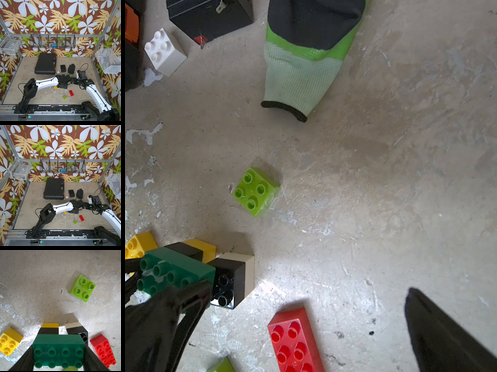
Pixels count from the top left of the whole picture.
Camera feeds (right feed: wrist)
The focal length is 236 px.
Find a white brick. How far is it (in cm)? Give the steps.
Position in the image: (164, 51)
Endpoints: (152, 65), (176, 39)
Span in pixels = √((176 − 152)² + (65 − 39)²) = 35 px
True span ≈ 3.8 cm
Distance = focal length × true span / span in pixels = 236 × 3.8 / 35 = 25.6 cm
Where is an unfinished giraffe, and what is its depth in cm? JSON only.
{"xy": [230, 279], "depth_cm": 20.0}
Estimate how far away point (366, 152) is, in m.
0.208
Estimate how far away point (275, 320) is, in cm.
21.3
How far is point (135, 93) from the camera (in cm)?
29.6
